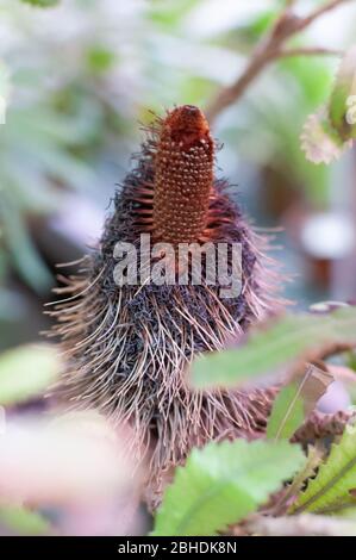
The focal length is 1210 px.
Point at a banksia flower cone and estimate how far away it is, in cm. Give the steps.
Location: (163, 316)
Edge pixels: (149, 498), (181, 109)
Size in pixels = √((181 − 149)² + (498 − 109)²) = 390 px
Actual size ≈ 14.1 cm
Distance = focal length × actual size ÷ size in pixels = 1210 × 14.1 ÷ 390 = 43.7 cm
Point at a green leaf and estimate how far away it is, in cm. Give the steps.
Location: (224, 485)
Edge pixels: (155, 523), (297, 446)
Size in pixels = √((297 − 155)² + (523 − 446)²) = 162 px
Actual size ≈ 4.6 cm
Distance = focal length × actual size ÷ size in pixels = 1210 × 4.6 ÷ 162 = 34.4 cm
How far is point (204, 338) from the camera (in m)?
0.43
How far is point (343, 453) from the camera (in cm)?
39.1
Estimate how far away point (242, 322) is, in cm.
44.7
